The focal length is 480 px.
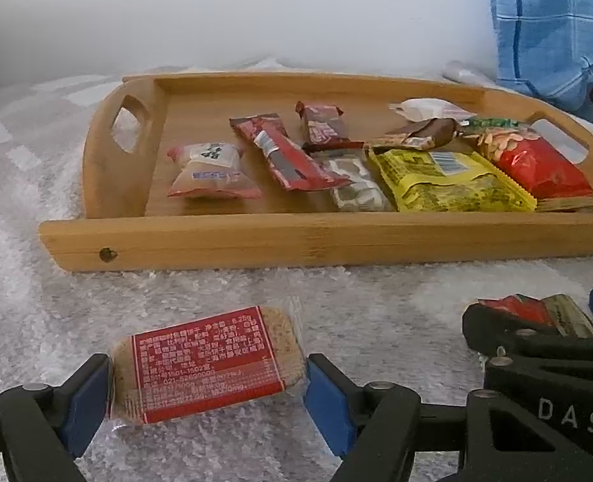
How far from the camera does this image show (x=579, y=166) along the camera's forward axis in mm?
315

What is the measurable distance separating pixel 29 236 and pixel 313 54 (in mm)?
533

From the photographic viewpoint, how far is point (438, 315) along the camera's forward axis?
0.209 meters

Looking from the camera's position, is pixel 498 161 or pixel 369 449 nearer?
pixel 369 449

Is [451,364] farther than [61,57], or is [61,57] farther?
[61,57]

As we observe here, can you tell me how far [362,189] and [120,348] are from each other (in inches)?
5.70

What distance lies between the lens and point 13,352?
0.167 metres

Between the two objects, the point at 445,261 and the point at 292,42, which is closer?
the point at 445,261

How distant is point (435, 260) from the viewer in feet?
0.765

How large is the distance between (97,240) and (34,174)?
144 millimetres

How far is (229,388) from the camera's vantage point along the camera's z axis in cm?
14.2

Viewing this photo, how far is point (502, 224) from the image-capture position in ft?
0.734

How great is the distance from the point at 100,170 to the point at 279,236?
0.098 meters

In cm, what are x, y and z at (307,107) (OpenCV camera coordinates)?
(1.0, -9.7, 34.0)

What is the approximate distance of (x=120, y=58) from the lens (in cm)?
60.0

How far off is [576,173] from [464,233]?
0.113 m

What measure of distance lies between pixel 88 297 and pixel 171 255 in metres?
0.042

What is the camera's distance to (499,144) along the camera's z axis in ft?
0.939

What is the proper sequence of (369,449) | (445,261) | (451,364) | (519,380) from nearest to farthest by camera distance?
(369,449)
(519,380)
(451,364)
(445,261)

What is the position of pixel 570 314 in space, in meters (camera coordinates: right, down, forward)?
(0.131, 0.033, 0.197)

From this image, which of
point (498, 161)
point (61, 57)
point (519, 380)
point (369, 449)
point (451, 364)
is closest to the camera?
point (369, 449)

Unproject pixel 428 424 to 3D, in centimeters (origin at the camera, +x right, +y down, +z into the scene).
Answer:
(3.0, 3.9, 9.5)

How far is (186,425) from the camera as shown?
154mm
